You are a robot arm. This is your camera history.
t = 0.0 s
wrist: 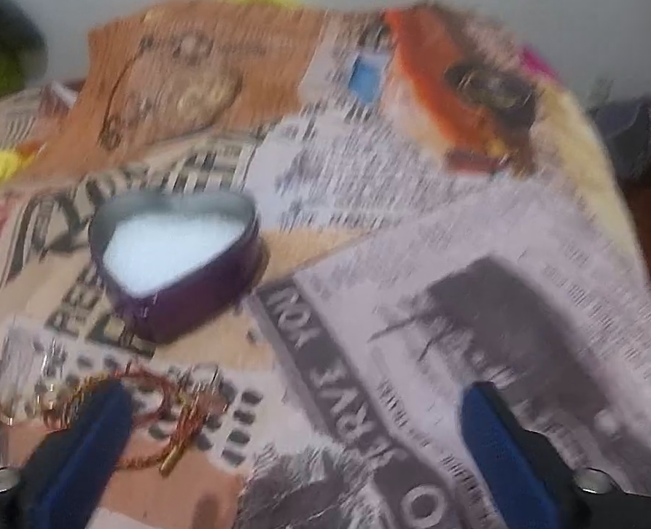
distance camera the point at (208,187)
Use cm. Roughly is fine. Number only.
32
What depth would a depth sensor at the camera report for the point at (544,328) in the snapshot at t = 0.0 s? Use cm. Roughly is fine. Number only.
21
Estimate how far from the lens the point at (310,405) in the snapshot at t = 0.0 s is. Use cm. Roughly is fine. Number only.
19
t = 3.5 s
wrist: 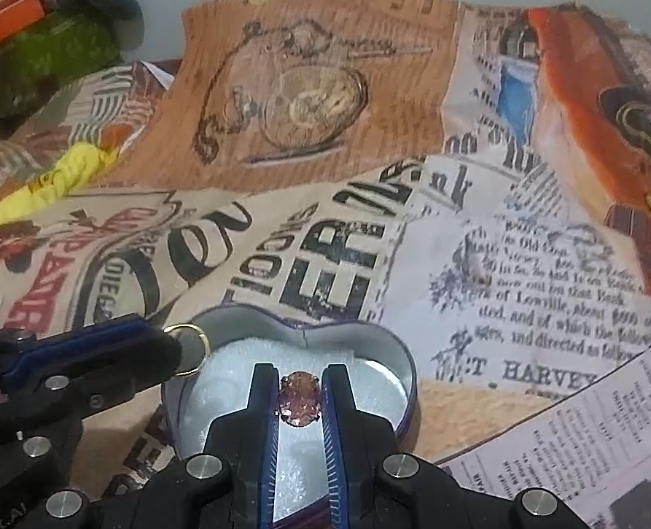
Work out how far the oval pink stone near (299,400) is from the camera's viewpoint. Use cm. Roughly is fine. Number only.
12
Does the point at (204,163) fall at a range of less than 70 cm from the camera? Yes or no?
yes
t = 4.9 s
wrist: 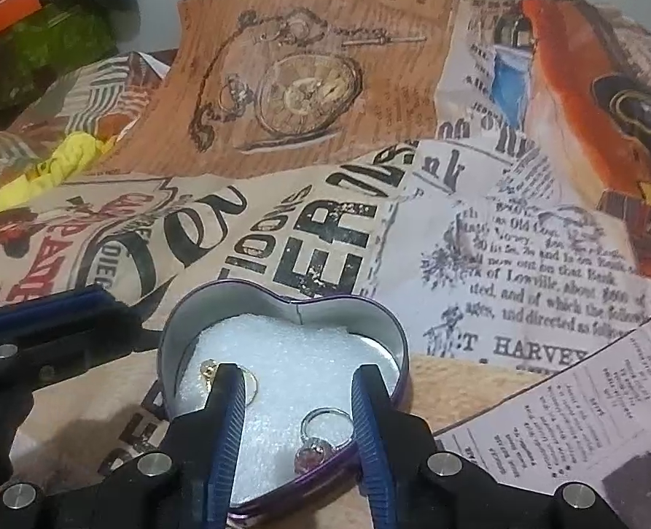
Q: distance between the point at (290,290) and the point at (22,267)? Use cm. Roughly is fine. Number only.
20
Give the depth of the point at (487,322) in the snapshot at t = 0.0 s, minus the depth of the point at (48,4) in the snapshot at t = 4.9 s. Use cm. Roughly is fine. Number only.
-90
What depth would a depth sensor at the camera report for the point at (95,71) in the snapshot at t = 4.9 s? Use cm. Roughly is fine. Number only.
93
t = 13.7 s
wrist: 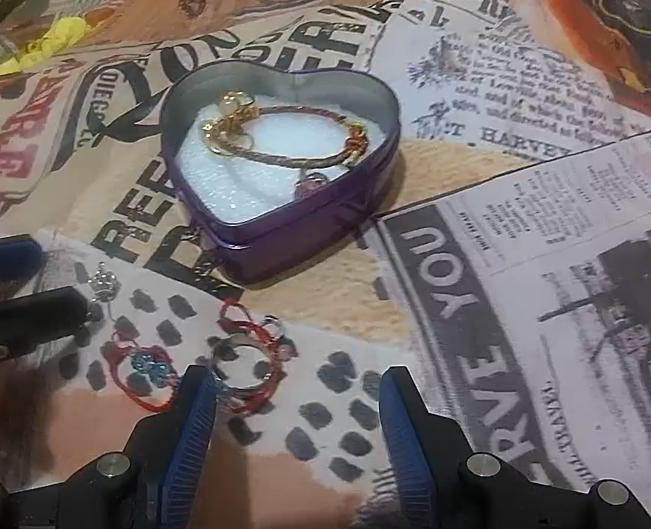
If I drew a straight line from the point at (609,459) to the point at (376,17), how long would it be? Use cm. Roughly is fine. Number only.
30
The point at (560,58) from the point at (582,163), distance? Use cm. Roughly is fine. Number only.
11
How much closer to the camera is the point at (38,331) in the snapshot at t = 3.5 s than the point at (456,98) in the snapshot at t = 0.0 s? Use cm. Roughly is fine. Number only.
36
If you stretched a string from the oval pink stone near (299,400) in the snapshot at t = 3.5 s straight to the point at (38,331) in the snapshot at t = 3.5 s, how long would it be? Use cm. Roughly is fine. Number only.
21
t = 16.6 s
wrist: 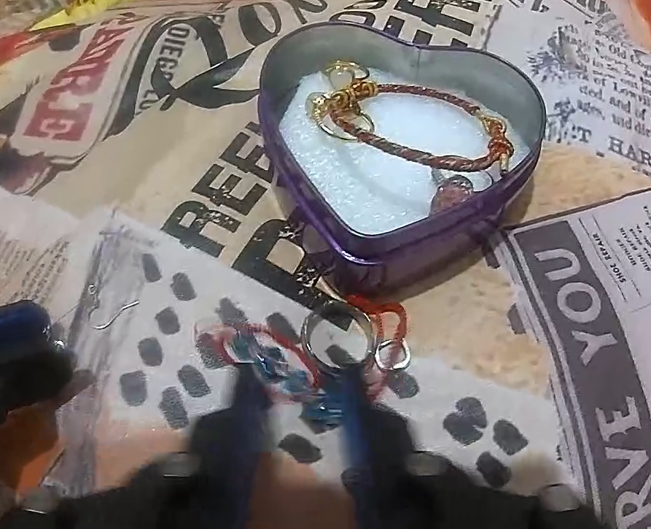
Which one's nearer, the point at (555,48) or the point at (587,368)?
point at (587,368)
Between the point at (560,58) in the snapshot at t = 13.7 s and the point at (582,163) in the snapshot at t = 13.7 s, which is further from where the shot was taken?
point at (560,58) in the snapshot at t = 13.7 s
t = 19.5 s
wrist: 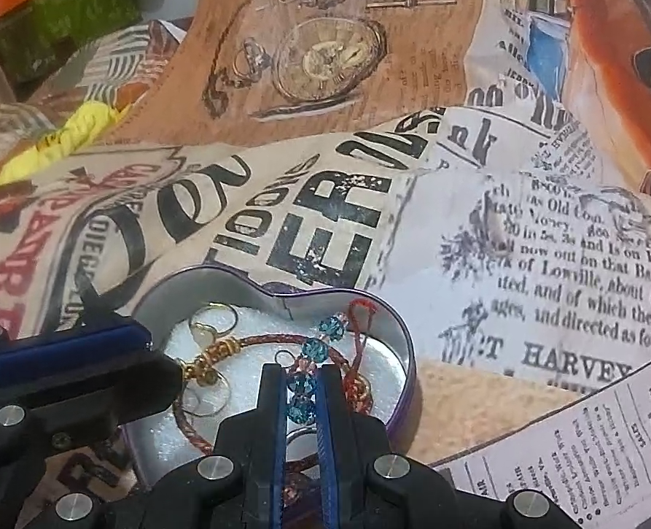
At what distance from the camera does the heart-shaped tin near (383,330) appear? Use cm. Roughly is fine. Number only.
15
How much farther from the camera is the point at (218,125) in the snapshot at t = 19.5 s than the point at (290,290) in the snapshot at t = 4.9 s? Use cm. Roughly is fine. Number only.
22
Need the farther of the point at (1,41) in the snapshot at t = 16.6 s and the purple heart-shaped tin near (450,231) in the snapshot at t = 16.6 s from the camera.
point at (1,41) in the snapshot at t = 16.6 s
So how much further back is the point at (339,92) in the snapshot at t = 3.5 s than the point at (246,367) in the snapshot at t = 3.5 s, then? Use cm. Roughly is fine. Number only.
31
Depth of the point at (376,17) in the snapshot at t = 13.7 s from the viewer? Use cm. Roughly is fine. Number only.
29
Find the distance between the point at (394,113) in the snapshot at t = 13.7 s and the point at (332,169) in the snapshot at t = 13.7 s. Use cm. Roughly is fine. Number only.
4
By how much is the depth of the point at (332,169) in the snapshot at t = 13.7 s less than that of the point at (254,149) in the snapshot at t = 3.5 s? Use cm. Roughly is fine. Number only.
32
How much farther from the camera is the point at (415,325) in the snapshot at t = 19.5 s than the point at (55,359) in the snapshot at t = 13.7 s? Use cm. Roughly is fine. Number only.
4
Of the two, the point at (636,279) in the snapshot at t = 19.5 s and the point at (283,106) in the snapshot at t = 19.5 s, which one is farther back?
point at (283,106) in the snapshot at t = 19.5 s
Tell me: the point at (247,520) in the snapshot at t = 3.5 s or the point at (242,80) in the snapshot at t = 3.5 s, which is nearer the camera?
point at (247,520) in the snapshot at t = 3.5 s
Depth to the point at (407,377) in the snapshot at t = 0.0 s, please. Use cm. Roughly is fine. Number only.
20
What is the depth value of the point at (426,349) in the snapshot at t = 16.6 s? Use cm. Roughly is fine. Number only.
13
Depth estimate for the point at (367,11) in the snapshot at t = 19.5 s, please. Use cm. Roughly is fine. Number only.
45
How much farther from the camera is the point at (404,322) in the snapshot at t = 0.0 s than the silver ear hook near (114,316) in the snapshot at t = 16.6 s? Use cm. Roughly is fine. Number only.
9
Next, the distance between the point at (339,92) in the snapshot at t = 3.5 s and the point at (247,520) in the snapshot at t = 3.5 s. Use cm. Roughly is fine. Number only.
49
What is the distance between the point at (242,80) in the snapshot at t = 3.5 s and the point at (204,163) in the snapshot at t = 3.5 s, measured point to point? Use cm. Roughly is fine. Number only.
12
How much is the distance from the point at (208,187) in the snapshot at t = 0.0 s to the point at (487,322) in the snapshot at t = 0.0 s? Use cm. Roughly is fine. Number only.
21
